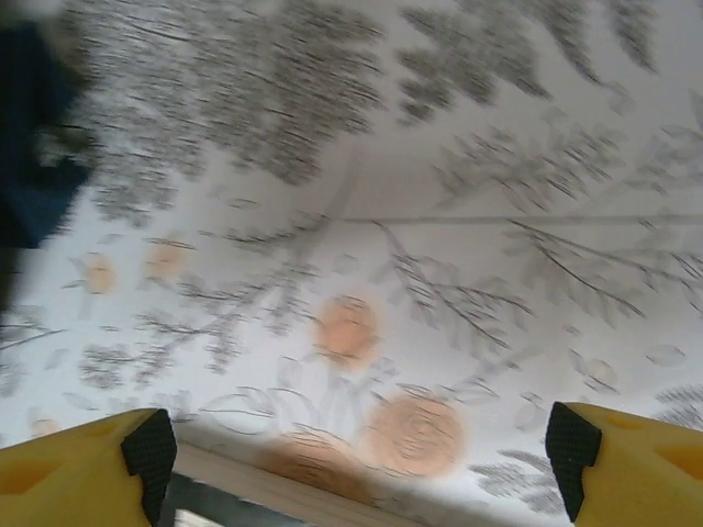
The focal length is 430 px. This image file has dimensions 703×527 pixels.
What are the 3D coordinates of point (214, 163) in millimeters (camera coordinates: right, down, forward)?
(-46, -33, 139)

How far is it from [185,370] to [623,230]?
0.470 feet

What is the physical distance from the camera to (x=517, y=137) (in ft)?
0.39

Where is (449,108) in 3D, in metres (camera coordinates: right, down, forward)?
(0.027, -0.044, 0.122)

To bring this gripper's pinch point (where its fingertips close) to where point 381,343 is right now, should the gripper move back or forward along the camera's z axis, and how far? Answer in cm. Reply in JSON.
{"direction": "forward", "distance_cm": 3.9}

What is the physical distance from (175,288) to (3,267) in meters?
0.07

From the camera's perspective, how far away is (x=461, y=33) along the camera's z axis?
0.12 metres

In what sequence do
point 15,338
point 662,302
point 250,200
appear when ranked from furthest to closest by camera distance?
point 15,338 → point 250,200 → point 662,302

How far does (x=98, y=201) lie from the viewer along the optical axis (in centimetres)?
15.1

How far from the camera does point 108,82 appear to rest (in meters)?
0.15

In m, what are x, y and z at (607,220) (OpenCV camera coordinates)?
(0.068, -0.012, 0.115)

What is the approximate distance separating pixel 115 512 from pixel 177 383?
7.9 centimetres

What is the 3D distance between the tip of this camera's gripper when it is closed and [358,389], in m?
0.04

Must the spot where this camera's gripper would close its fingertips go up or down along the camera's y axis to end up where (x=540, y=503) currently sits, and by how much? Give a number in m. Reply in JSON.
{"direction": "down", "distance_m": 0.035}

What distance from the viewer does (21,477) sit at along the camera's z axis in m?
0.07

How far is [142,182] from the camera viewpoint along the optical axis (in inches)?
5.74

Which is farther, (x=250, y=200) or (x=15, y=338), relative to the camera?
(x=15, y=338)

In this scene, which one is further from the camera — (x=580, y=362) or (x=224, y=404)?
(x=224, y=404)

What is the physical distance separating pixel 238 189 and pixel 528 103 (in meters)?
0.09

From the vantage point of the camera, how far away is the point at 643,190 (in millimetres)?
113

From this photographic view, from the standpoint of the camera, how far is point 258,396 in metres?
0.14

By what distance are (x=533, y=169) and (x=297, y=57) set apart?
77mm

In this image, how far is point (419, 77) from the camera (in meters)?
0.12

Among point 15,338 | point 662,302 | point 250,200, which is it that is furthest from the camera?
point 15,338

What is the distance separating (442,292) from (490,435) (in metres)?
0.04

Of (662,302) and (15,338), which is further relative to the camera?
(15,338)

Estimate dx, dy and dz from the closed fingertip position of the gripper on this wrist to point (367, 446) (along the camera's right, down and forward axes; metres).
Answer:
(0.003, 0.023, 0.043)
